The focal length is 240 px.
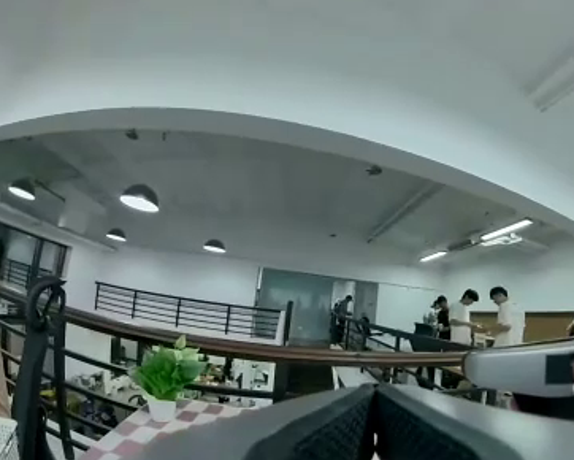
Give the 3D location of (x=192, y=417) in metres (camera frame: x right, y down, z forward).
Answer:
(-0.381, 0.630, 0.718)

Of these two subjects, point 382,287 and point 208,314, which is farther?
point 208,314

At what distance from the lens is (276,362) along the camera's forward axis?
1.027 meters

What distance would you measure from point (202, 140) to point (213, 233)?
2.830 m

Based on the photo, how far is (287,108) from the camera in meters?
1.362

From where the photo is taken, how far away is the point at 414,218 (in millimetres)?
4484

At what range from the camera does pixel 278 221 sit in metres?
6.147

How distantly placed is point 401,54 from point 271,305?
5510 mm

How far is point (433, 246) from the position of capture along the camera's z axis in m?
5.221

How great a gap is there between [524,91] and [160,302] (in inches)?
315.03

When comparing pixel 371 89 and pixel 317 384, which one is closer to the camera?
pixel 371 89

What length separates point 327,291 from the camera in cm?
588.2

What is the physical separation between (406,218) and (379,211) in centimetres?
60.2

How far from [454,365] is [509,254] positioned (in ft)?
16.726

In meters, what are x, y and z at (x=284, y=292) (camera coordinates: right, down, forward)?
(-0.098, 1.536, 5.911)

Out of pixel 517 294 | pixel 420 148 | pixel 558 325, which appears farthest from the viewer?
pixel 517 294

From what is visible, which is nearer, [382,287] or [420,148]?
[420,148]

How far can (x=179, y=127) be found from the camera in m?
1.542

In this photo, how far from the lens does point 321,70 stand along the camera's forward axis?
1482 mm

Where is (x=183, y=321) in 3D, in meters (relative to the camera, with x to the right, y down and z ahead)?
(-2.851, 2.291, 6.235)

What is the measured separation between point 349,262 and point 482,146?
4.641 meters

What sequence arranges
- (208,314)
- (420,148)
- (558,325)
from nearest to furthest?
(420,148) < (558,325) < (208,314)

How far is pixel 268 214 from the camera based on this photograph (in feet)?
19.780
